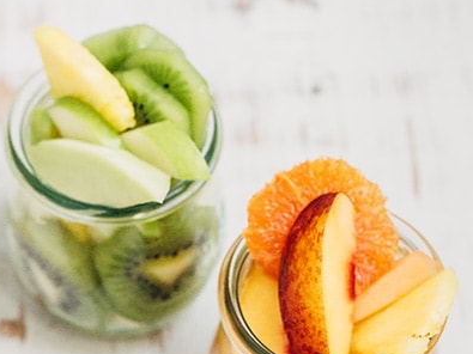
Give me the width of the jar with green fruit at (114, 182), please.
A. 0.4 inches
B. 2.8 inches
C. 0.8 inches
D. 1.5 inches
B. 2.8 inches
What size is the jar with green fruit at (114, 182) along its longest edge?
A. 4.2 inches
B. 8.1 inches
A. 4.2 inches
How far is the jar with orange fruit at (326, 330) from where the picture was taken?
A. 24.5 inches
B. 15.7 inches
A. 24.5 inches
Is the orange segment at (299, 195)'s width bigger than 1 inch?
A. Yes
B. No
A. Yes
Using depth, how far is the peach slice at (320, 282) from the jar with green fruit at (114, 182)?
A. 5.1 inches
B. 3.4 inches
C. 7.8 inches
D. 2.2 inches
B. 3.4 inches
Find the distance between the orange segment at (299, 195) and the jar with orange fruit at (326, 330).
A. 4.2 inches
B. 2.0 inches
B. 2.0 inches
